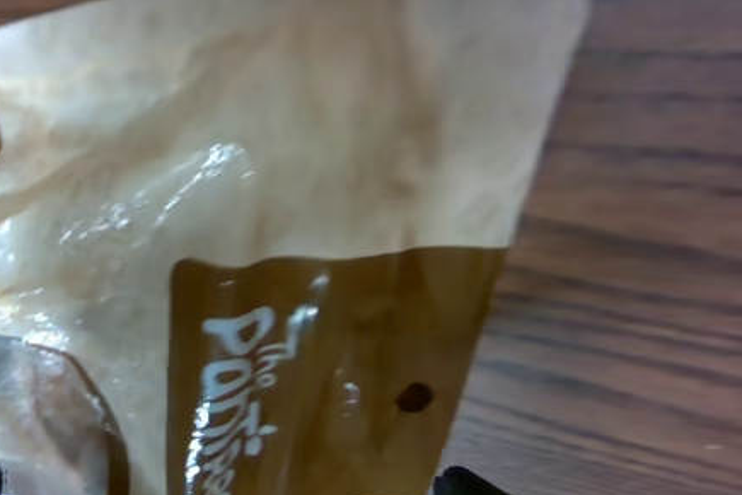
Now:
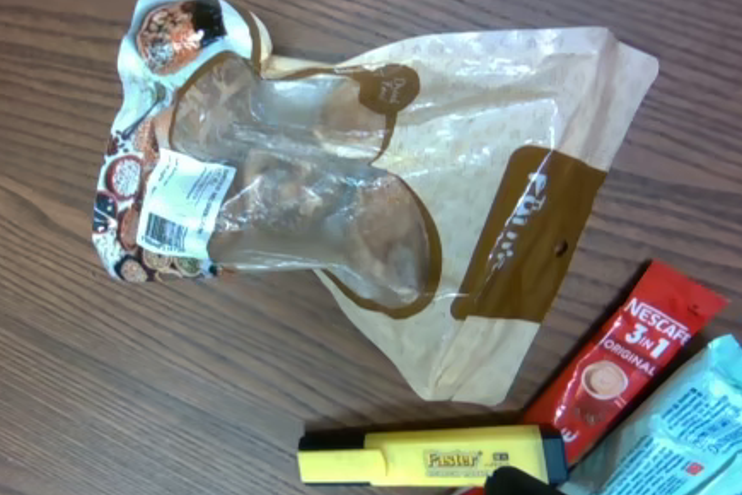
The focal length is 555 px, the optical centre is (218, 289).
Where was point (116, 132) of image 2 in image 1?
out of view
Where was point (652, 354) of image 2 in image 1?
out of view
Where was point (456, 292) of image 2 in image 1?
moved
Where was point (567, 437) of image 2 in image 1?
out of view
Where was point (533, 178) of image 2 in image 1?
moved
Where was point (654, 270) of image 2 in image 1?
out of view
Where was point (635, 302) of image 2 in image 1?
out of view
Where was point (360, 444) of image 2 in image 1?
out of view
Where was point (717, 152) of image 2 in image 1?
out of view
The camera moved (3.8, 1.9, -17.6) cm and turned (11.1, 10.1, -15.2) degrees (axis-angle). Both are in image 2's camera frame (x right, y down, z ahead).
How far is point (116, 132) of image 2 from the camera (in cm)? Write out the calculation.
In image 1: out of view, so can't triangulate
Depth by eye ≈ 25.5 cm
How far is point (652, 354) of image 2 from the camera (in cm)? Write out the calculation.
In image 1: out of view, so can't triangulate
Depth by eye ≈ 22.8 cm
